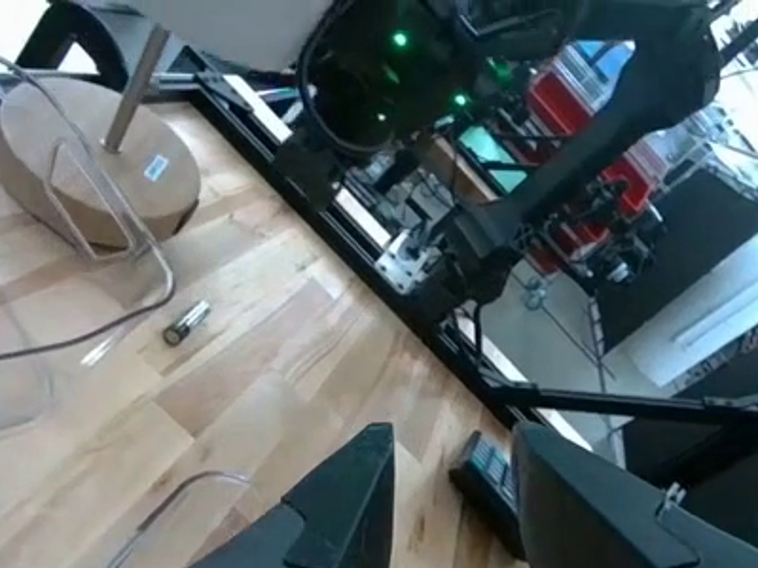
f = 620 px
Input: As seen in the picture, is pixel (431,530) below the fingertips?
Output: Yes.
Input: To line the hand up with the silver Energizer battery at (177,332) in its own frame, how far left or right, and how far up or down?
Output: Left: 17.5 centimetres, down: 8.6 centimetres.
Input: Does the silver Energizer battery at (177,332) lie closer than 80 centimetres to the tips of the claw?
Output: Yes.
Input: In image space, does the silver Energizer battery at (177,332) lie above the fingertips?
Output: Yes.
